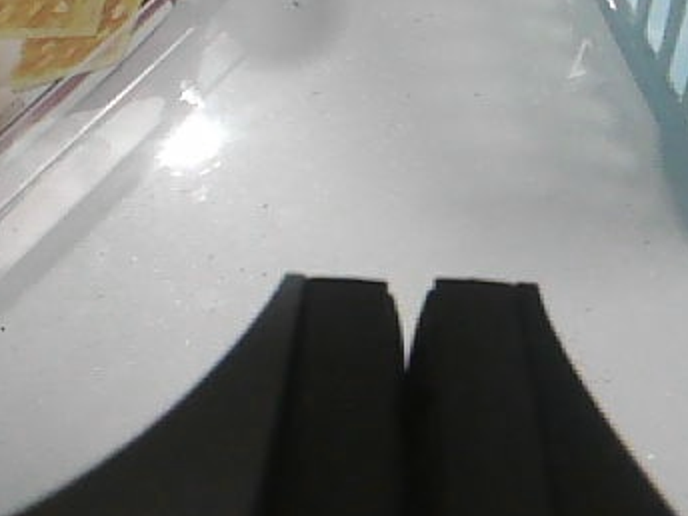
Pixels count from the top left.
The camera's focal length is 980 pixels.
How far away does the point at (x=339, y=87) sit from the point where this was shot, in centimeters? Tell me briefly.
The range from the camera to the point at (x=339, y=87) is 37.8 cm.
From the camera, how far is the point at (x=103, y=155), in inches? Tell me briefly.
In camera coordinates, the point at (x=103, y=155) has a depth of 14.7 in.
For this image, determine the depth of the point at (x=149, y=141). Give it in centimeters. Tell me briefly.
Looking through the camera, the point at (x=149, y=141) is about 37.5 cm away.
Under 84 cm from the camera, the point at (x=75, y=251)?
Yes
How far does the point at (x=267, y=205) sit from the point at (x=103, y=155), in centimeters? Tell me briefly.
As the crow flies, the point at (x=103, y=155) to the point at (x=267, y=205) is 6.6 cm.
